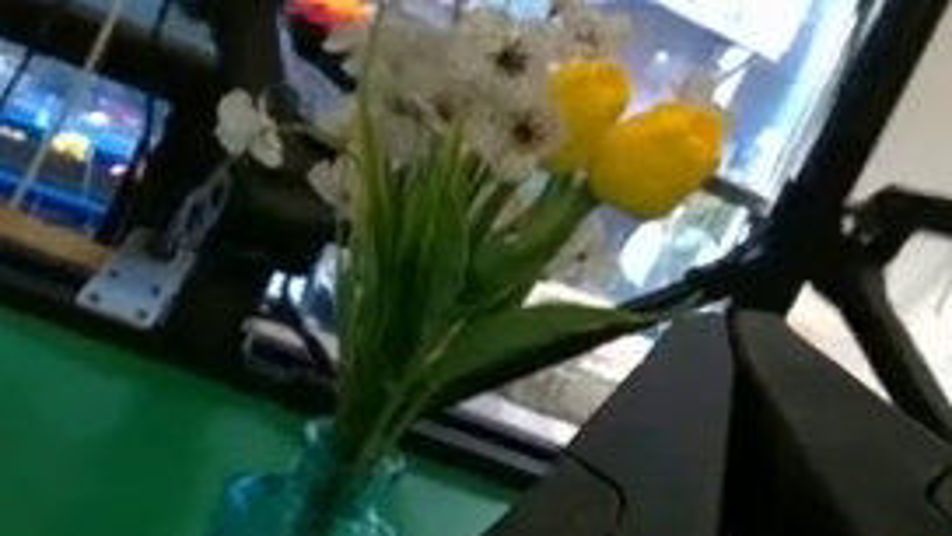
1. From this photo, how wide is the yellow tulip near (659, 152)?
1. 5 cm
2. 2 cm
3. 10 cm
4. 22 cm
1.
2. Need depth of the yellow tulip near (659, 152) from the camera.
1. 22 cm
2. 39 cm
2.
